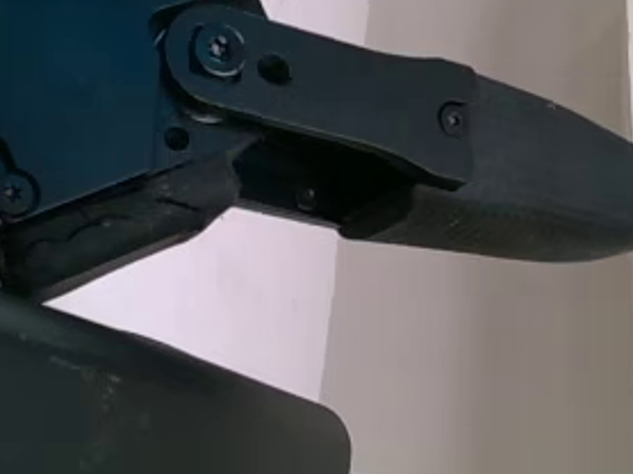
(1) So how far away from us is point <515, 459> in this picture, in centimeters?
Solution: 61.3 cm, roughly.
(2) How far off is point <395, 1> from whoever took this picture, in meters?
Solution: About 0.797 m from the camera.
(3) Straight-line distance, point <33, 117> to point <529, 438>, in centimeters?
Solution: 58.3 cm or so.
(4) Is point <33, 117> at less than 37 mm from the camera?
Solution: No
